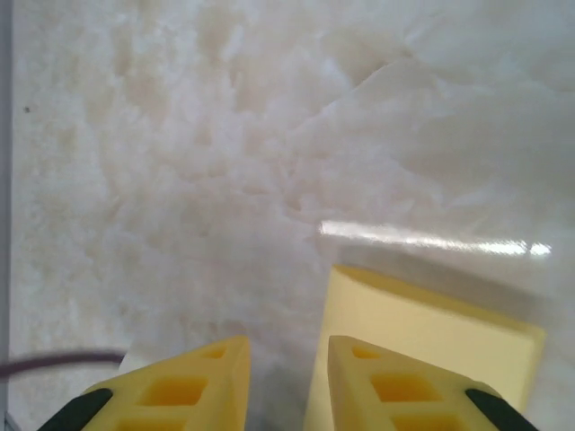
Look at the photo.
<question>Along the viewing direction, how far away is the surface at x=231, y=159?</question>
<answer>9.6 in</answer>
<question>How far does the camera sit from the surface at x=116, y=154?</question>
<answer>13.4 in</answer>
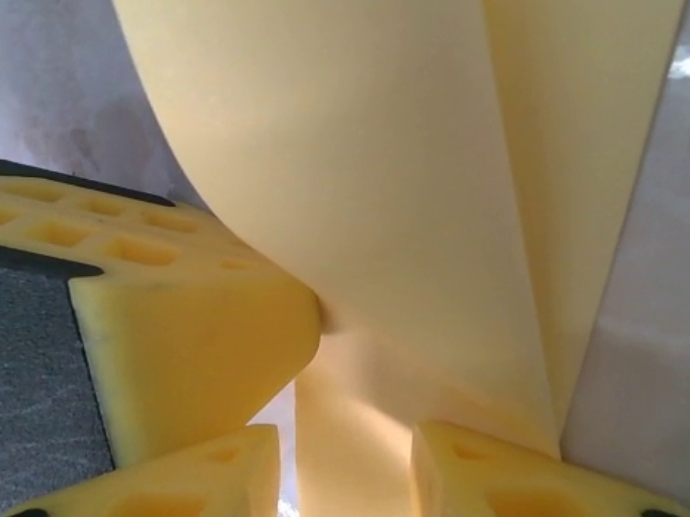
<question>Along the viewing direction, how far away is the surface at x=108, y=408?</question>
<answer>2.8 in</answer>
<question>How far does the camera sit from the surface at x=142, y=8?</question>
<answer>4.2 in</answer>
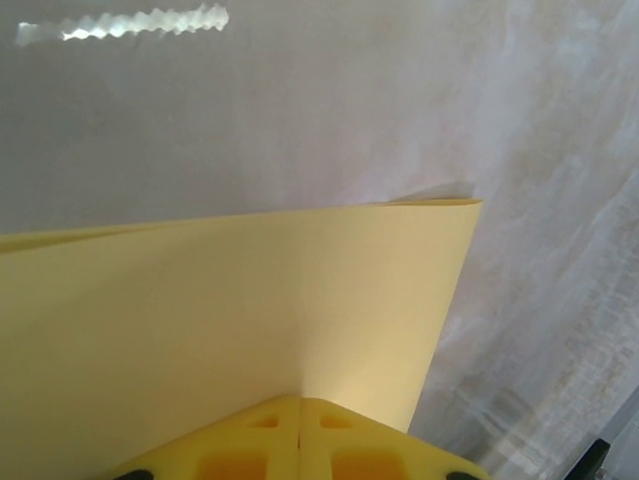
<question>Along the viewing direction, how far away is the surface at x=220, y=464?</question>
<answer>2.7 in</answer>
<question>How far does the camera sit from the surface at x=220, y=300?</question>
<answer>2.7 in</answer>
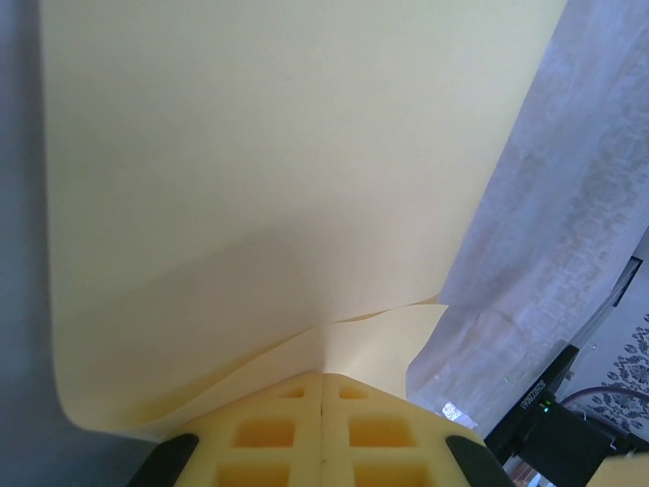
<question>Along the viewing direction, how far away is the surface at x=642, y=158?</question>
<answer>9.3 in</answer>
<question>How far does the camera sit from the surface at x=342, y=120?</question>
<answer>2.5 in</answer>
